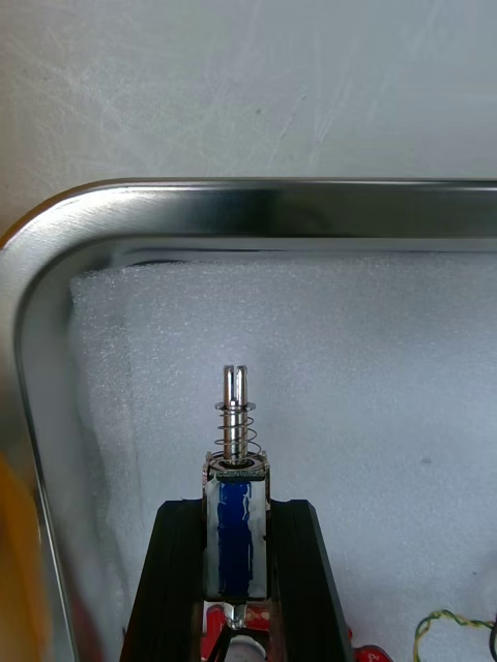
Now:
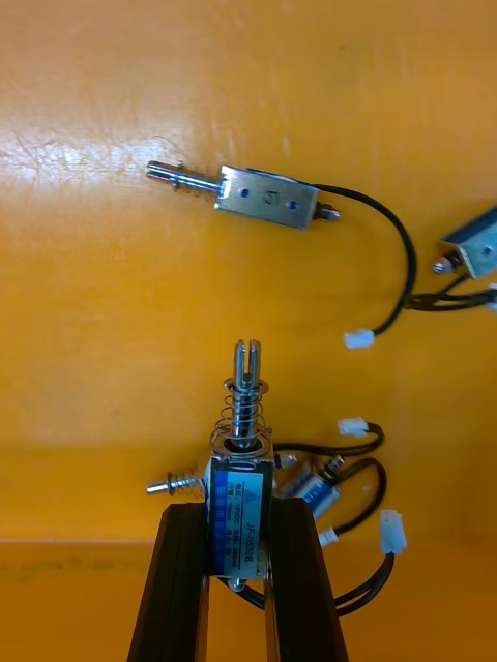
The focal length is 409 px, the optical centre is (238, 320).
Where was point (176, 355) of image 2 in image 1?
out of view
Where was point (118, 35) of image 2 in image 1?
out of view
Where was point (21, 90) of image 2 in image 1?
out of view
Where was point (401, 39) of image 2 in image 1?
out of view
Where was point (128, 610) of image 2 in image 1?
out of view
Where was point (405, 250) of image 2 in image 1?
out of view
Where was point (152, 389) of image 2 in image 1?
out of view
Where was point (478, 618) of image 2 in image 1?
out of view
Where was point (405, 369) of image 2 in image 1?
out of view
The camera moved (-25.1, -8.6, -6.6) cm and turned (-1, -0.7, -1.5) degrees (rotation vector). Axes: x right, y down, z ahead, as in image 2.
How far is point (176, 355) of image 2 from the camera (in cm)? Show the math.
Same point in image 1: out of view, so can't triangulate
Depth by eye ≈ 15.7 cm
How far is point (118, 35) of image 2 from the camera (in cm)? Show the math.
Same point in image 1: out of view, so can't triangulate
Depth by eye ≈ 12.4 cm
